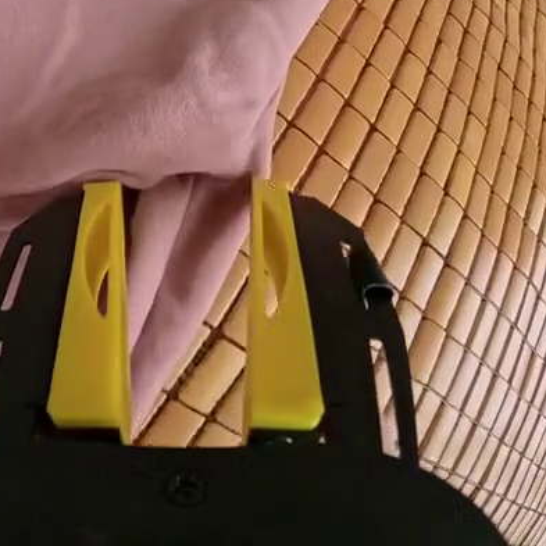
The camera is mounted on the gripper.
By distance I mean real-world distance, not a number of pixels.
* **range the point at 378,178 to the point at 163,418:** 19.5 cm
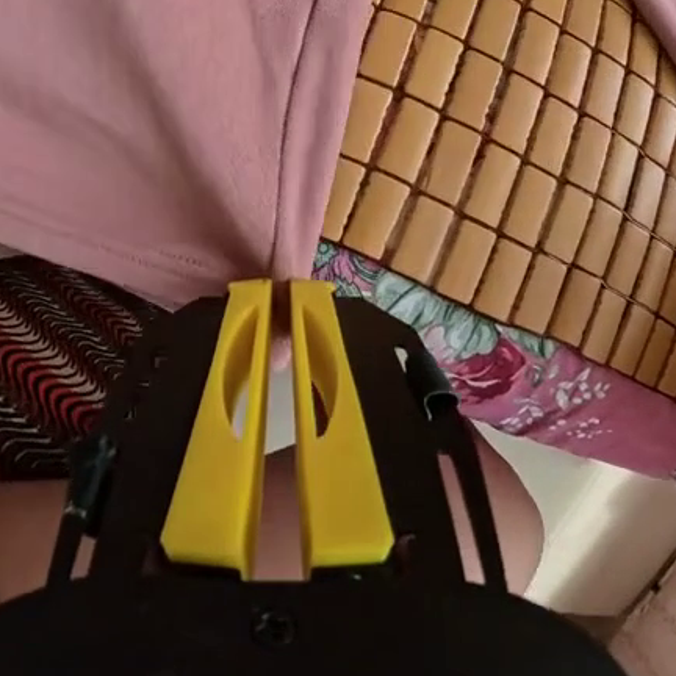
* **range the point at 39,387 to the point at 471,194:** 40.2 cm
